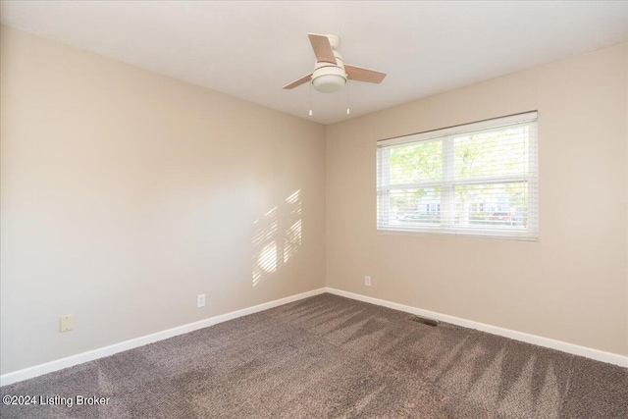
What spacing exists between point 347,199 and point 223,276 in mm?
1936

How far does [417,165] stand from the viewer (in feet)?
11.8

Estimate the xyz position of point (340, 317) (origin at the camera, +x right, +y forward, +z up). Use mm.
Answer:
(304, 3459, -1215)

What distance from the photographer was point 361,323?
328 cm

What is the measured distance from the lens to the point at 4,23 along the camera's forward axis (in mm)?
2105

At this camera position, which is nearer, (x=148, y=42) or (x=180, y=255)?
(x=148, y=42)

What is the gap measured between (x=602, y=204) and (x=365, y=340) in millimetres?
2243

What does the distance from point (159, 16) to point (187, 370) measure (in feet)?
8.25

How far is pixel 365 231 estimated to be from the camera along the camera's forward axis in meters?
4.08

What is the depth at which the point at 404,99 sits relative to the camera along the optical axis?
11.5 feet

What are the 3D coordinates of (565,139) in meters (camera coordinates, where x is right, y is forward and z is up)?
(2.13, 2.60, 0.59)

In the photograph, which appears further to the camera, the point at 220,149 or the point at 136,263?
the point at 220,149

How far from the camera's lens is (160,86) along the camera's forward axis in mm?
2871

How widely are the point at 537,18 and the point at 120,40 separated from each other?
298cm

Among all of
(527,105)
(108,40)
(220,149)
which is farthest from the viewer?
(220,149)

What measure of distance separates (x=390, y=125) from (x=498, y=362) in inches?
106

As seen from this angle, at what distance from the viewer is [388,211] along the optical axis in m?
3.86

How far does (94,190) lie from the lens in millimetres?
2500

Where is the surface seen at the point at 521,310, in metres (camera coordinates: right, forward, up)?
(1.91, 2.82, -0.93)

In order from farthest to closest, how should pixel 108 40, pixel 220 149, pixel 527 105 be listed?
pixel 220 149 → pixel 527 105 → pixel 108 40

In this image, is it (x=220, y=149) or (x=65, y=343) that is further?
(x=220, y=149)

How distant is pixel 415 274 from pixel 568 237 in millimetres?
1471

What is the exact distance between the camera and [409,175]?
366 cm
